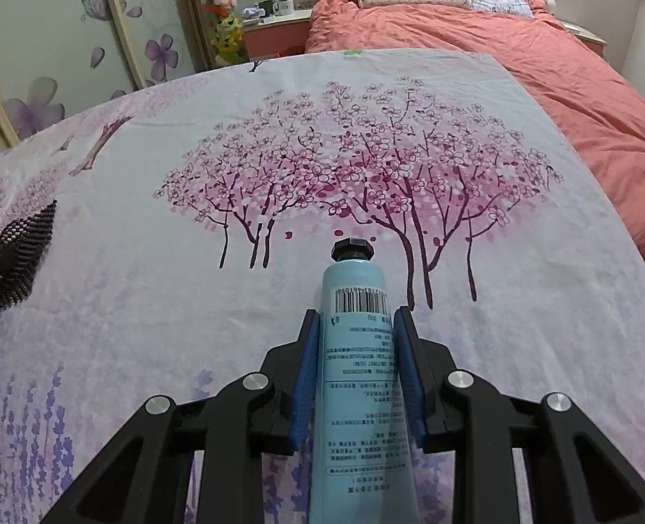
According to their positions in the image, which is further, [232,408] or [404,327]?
[404,327]

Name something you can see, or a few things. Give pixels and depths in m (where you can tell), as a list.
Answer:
- light blue tube (360, 397): 0.092 m
- mesh (24, 258)

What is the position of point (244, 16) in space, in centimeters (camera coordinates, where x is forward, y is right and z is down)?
(145.6, -49.9, -138.7)

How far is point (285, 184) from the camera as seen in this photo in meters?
0.180

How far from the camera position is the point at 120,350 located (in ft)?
0.432

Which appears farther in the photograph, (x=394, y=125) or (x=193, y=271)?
(x=394, y=125)

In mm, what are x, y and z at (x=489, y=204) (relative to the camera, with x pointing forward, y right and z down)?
(152, 86, -29)

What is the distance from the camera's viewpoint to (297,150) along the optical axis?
0.198 metres

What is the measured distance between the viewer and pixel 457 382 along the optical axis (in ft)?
0.236

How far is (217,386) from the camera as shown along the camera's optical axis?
0.119 m

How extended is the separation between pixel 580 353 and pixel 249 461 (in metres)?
0.128

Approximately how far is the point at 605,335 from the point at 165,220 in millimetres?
236

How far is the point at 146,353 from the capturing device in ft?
0.426

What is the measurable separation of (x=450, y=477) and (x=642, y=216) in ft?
2.164

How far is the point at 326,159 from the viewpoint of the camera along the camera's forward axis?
0.617ft

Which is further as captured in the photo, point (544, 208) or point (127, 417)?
point (544, 208)

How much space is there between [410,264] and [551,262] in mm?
70

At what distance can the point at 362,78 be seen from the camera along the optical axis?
0.254 metres
